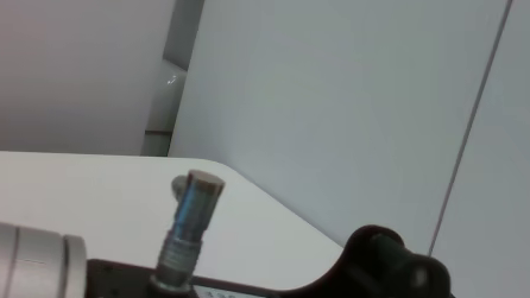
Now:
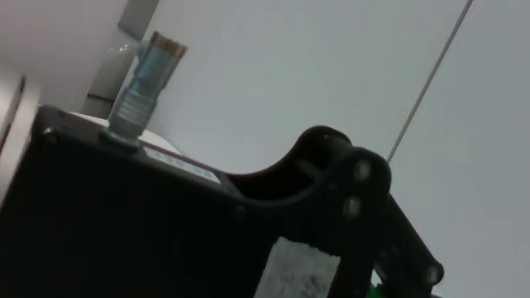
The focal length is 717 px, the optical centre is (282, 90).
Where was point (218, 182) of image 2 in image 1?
out of view
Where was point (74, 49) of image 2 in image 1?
[124, 88]
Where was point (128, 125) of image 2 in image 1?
[175, 273]
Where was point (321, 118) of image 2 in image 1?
[376, 125]
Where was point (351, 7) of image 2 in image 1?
[388, 9]
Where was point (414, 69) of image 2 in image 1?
[463, 65]
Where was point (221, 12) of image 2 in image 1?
[260, 30]
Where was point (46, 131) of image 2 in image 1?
out of view
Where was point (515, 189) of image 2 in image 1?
out of view
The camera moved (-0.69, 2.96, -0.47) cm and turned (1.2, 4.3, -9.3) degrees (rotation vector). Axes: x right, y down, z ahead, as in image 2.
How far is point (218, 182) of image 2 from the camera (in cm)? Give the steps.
In image 1: out of view, so can't triangulate
Depth by eye ≈ 16.7 cm
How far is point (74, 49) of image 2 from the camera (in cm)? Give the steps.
In image 1: (124, 88)
Lens distortion: small
With the camera's turn undone = (124, 88) rotated by (-1.2, -4.3, 9.3) degrees = (68, 73)
Disparity in y = 73 - 49 = 24 px
Pixels from centre = 73 - 90 = -17 px
Depth = (focal length · move down - pixels from centre · move ahead) / disparity = (717 · 2.96 - (-17) · (-0.47)) / 24 = (2122.32 - 7.99) / 24 = 2114.33 / 24 = 88.1 cm
